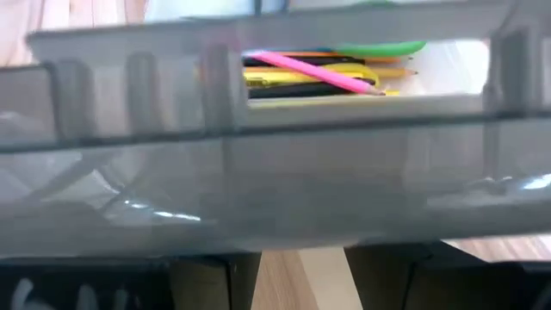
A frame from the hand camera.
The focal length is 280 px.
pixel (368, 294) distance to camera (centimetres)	8
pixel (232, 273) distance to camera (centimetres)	6
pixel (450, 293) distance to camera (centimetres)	5
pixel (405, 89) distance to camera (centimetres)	22
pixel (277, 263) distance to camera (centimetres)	16
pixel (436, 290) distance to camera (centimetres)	5
